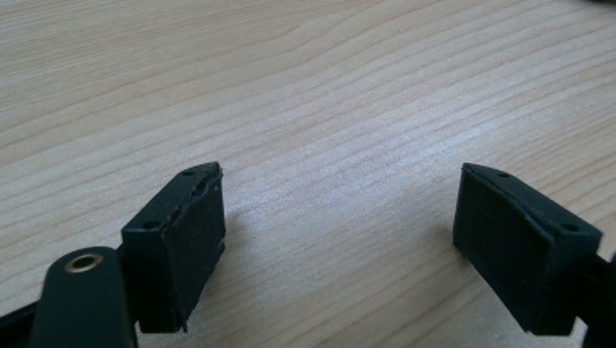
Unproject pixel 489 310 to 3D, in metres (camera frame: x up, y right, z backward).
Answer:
(-0.037, 0.049, -0.095)

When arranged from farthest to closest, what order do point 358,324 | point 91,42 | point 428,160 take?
point 91,42 → point 428,160 → point 358,324

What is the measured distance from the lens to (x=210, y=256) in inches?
3.23

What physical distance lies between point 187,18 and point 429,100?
108 mm

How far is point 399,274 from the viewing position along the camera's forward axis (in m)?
0.10

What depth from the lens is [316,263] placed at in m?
0.10

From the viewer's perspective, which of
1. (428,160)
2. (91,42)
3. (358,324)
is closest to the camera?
(358,324)

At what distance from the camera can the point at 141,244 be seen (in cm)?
6.2

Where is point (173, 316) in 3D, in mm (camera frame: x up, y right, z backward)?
(-28, -26, -68)

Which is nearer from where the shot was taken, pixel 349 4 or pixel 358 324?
pixel 358 324

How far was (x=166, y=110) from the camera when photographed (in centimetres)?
12.6

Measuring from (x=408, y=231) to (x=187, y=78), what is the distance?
98 millimetres

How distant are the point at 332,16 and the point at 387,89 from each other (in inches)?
1.81

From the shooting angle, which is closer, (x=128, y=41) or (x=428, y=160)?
(x=428, y=160)

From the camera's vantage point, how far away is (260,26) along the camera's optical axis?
148mm

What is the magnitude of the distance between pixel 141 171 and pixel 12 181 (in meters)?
0.04

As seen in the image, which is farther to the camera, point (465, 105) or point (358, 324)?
point (465, 105)

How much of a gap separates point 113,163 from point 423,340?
10.8cm

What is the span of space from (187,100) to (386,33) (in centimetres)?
8.6

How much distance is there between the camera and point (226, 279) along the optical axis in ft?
0.32

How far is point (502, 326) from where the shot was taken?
0.305 ft

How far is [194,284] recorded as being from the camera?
2.92 inches

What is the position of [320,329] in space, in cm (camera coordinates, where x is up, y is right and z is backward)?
(-4.1, 0.3, -9.2)
